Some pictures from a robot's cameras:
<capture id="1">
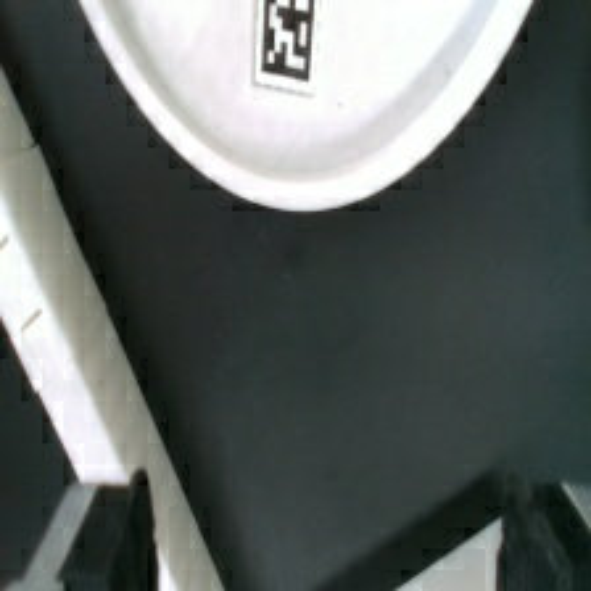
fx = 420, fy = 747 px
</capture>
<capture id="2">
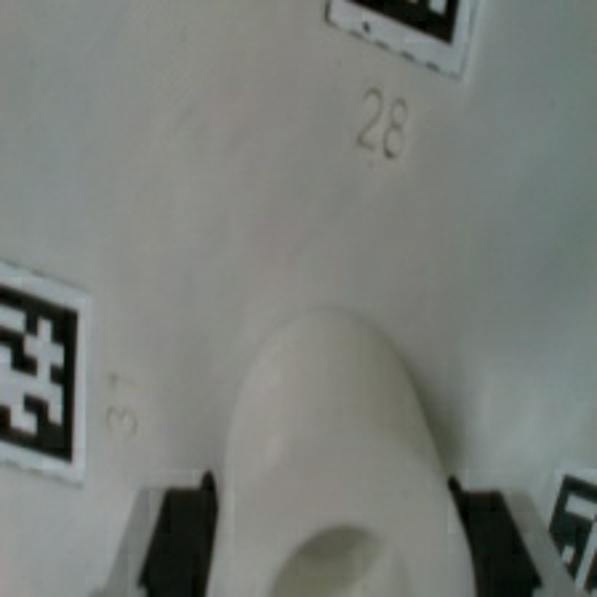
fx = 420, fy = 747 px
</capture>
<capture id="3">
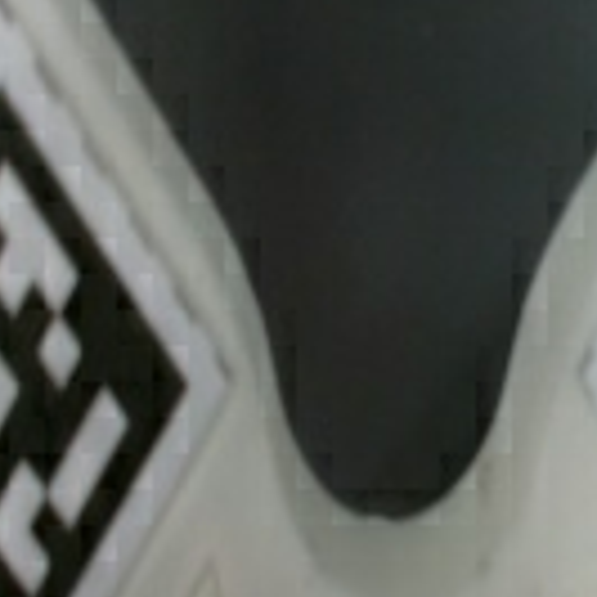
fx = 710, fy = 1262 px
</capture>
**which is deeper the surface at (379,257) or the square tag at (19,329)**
surface at (379,257)

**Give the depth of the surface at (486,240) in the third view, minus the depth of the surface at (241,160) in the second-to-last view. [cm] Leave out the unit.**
6.5

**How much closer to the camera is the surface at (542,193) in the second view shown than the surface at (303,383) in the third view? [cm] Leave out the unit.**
6.7

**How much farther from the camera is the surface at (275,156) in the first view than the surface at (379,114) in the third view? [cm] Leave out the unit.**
4.2

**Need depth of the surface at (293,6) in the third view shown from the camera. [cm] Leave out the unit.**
13.7

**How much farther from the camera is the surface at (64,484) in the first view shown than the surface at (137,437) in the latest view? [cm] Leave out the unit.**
15.8

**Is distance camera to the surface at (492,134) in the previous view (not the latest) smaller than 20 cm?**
Yes

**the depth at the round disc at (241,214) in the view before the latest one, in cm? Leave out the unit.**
7.9

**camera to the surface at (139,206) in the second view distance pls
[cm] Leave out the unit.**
7.9

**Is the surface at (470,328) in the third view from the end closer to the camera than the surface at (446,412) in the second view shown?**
No

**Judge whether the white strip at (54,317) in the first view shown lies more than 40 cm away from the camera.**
No

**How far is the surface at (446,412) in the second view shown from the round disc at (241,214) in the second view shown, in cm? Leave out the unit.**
4.8

